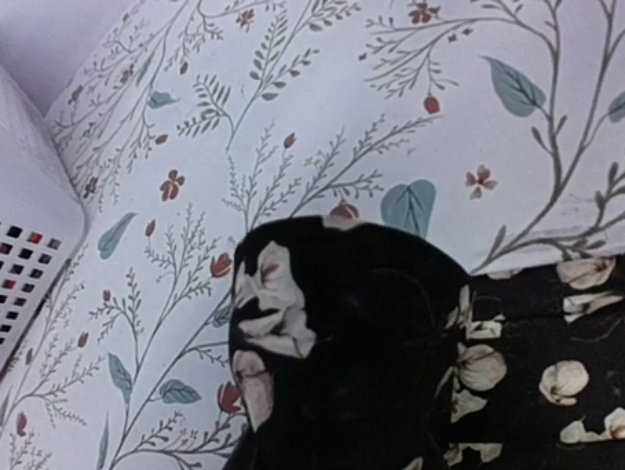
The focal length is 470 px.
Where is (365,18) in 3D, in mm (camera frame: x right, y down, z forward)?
(24, -99, 198)

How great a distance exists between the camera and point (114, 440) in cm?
18.5

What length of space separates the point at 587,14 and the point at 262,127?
0.14 metres

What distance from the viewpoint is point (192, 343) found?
0.595ft

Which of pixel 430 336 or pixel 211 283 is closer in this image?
pixel 430 336

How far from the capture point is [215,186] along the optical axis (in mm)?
206

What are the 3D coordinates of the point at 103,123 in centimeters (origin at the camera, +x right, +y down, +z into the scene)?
(-14.2, -7.3, 29.1)

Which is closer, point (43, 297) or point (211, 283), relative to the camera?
point (211, 283)

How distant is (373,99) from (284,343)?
0.414 feet

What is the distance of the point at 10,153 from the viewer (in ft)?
0.63

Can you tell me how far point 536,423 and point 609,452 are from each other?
2.2 centimetres

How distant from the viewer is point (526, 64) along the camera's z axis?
0.488 feet

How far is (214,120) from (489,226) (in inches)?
5.79

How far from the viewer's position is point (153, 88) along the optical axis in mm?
272

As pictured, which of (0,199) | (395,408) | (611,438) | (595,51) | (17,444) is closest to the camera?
(395,408)

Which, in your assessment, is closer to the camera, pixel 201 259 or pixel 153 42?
pixel 201 259

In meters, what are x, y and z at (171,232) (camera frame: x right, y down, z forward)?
(-0.065, -0.001, 0.211)

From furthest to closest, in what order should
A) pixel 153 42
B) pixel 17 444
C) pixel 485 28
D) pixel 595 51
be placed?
pixel 153 42 > pixel 17 444 > pixel 485 28 > pixel 595 51

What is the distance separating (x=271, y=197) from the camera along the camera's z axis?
0.614 feet

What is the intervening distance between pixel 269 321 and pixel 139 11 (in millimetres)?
355

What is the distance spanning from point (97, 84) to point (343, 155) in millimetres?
247

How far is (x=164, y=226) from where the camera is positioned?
0.707 feet

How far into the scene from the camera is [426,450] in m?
0.07
